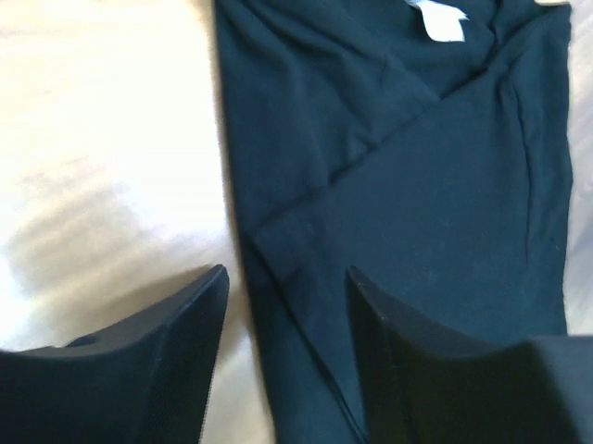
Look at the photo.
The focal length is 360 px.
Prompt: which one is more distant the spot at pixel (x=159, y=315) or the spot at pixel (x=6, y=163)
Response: The spot at pixel (x=6, y=163).

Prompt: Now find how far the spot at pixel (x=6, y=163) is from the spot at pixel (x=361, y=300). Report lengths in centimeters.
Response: About 12.0 cm.

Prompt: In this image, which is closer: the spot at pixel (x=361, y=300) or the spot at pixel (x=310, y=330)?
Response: The spot at pixel (x=361, y=300).

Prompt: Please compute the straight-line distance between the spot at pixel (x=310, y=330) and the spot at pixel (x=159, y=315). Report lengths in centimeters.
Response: About 9.3 cm.

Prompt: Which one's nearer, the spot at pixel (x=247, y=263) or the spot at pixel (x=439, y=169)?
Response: The spot at pixel (x=247, y=263).

